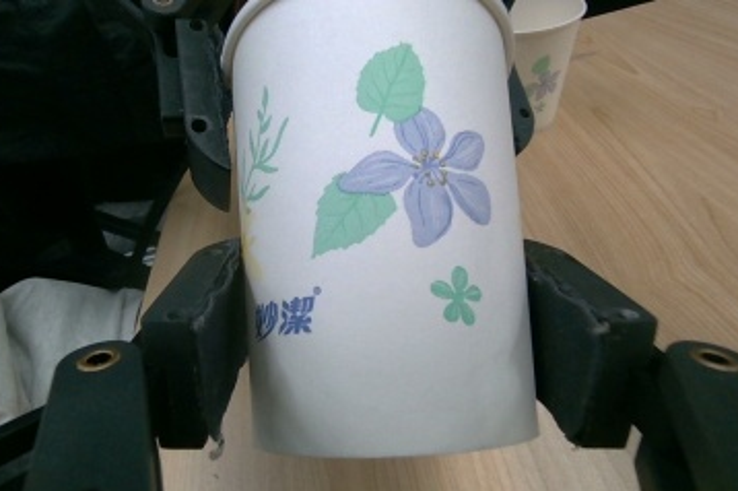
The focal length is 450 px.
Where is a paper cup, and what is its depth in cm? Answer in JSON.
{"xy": [390, 339], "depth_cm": 6.8}
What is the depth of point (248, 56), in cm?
8.6
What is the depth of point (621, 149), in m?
0.304
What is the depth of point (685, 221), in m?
0.250
